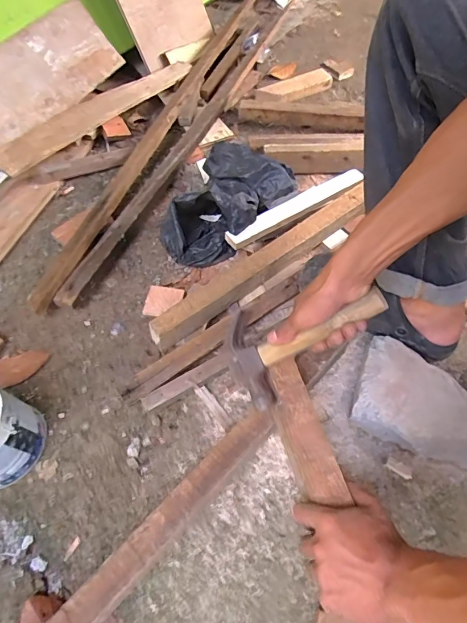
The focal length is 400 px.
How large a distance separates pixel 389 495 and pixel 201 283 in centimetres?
43.7

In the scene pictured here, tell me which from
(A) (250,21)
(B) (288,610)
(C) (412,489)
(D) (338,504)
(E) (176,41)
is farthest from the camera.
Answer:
(A) (250,21)

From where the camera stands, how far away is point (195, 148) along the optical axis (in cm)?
89.8

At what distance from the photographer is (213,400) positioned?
2.066ft

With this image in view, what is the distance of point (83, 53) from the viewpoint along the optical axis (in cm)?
91.0

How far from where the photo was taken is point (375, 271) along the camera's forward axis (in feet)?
1.422

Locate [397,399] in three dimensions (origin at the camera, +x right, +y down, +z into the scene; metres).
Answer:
(0.230, 0.115, 0.562)

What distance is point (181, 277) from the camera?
76.2cm

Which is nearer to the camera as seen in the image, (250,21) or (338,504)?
(338,504)

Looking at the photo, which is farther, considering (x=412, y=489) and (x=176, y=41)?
(x=176, y=41)

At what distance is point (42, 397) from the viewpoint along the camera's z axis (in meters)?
0.671

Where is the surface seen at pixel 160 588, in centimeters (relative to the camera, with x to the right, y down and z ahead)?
(-8.2, 32.0, 53.7)

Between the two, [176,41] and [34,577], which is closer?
[34,577]

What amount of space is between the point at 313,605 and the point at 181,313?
1.305 ft

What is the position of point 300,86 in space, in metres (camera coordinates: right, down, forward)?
(0.189, -0.639, 1.051)

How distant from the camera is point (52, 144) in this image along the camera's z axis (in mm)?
835

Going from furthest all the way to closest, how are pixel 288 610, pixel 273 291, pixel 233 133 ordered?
pixel 233 133 > pixel 273 291 > pixel 288 610

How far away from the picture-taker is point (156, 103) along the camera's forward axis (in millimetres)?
981

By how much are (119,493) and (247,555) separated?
0.611 feet

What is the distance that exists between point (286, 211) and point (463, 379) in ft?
1.508

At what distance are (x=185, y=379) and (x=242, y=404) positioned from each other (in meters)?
0.096

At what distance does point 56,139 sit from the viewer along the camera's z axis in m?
0.846

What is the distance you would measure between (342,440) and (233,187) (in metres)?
0.470
